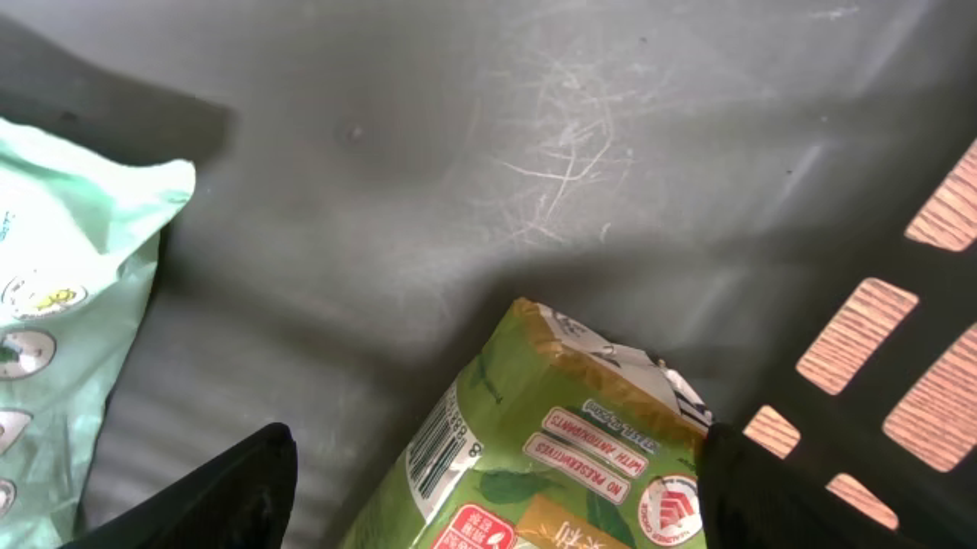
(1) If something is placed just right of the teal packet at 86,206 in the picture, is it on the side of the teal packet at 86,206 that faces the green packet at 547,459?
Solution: Yes.
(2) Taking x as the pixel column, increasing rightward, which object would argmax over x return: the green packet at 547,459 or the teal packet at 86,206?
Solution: The green packet.
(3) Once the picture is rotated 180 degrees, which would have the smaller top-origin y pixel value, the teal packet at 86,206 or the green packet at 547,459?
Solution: The green packet.
